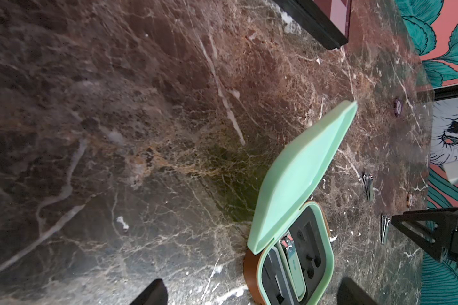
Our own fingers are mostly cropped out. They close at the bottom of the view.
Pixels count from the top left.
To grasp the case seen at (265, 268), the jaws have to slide right.
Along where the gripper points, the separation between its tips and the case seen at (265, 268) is 70 millimetres.
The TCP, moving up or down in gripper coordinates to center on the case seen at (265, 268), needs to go 72 millimetres down.
